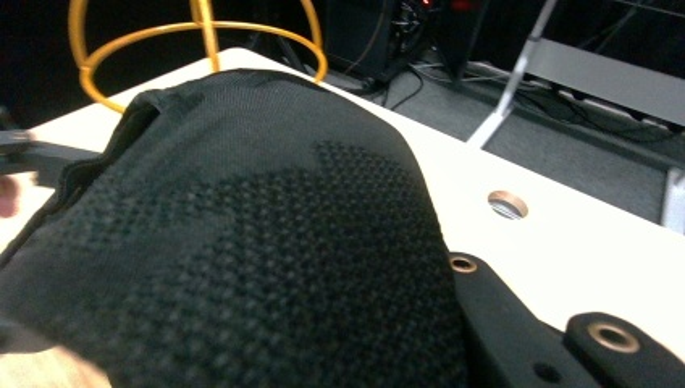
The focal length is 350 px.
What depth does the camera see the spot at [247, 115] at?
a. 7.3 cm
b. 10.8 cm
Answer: a.
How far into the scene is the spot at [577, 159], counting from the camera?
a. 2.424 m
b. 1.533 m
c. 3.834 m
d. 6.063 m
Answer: b.
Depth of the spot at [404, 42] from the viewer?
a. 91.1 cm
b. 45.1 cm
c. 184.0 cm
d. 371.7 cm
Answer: c.
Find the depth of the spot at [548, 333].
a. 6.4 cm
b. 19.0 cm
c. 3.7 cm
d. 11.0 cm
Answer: a.
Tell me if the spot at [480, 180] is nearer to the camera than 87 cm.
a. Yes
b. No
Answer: a.
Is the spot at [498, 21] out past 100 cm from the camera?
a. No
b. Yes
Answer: b.
